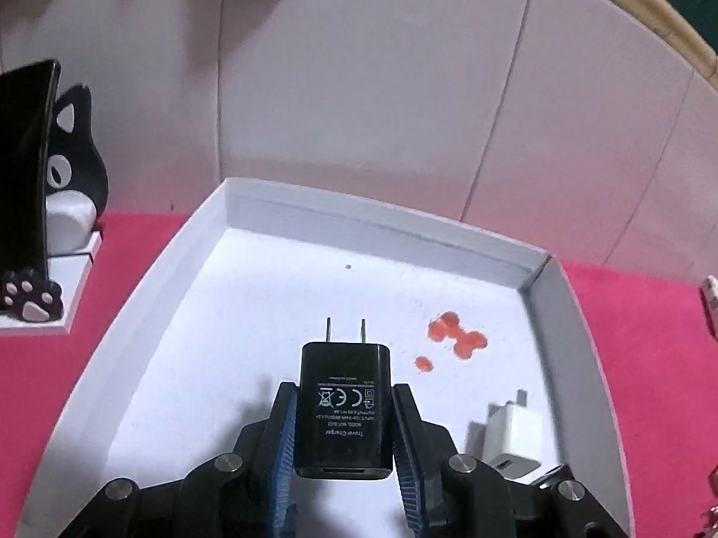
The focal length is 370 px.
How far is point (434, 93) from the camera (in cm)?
21.5
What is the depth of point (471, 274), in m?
0.27
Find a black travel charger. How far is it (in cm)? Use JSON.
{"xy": [341, 438], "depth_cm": 10.2}
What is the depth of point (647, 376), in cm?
22.8
